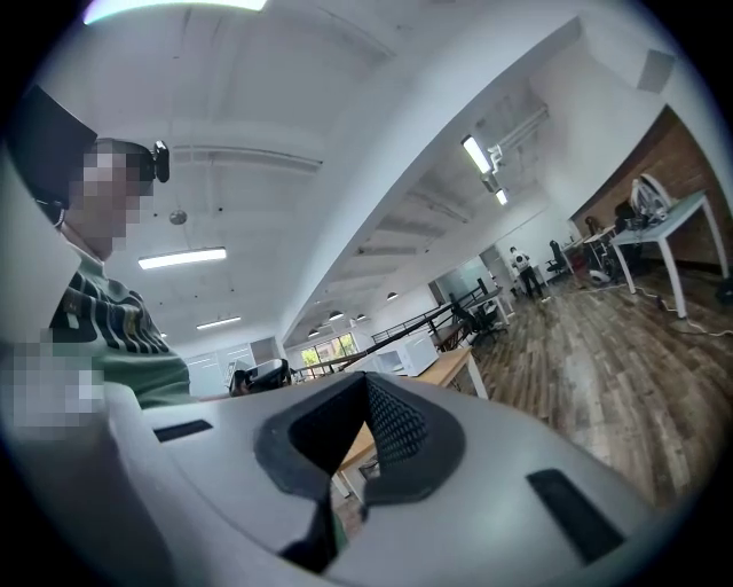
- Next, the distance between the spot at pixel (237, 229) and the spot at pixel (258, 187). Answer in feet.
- 3.3 ft
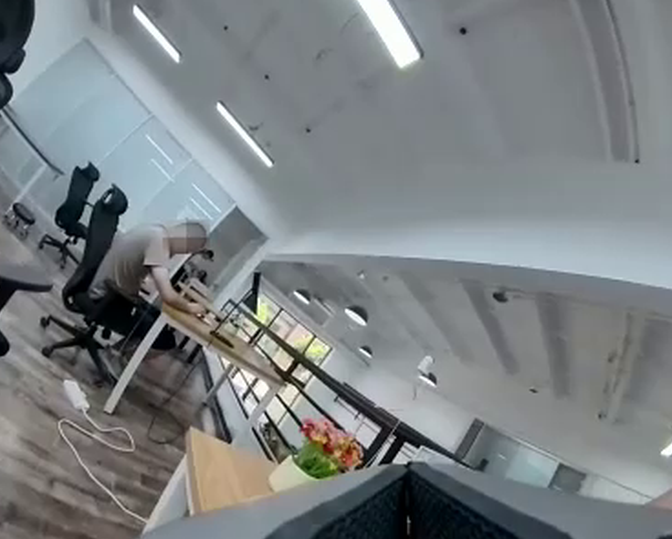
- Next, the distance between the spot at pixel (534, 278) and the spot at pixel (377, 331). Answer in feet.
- 22.9 ft
